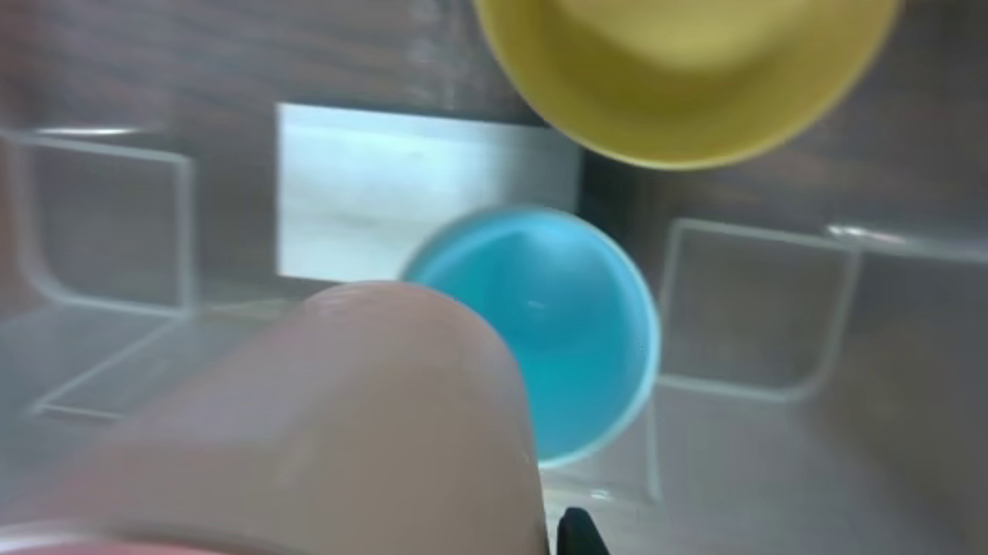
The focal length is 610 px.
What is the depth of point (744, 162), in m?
0.24
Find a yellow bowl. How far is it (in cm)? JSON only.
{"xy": [670, 96], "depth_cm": 21.4}
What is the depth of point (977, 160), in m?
0.24
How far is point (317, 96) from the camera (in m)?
0.24
